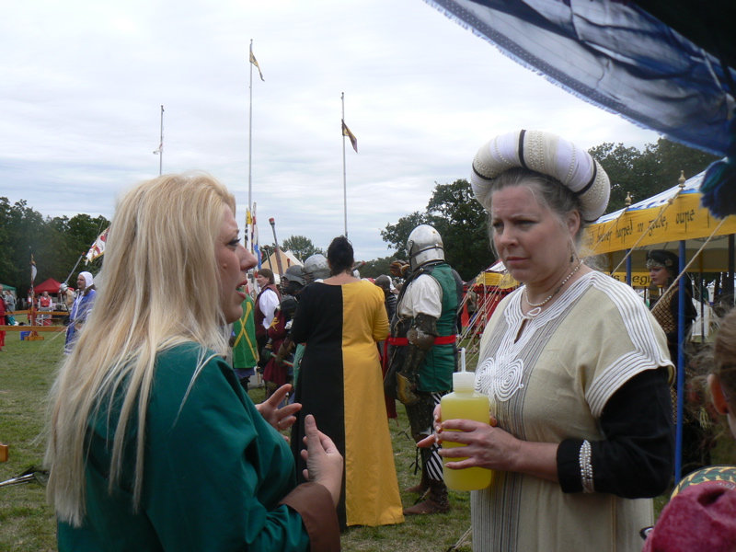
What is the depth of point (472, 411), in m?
1.458
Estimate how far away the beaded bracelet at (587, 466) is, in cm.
134.0
